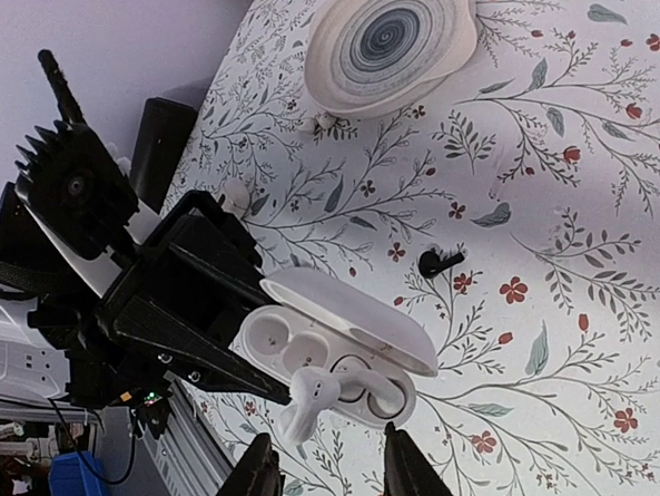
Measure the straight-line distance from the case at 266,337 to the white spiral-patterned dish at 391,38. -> about 298 mm
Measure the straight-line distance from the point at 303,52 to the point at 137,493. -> about 731 mm
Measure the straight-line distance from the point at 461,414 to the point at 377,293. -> about 107 mm
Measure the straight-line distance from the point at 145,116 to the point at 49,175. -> about 539 mm
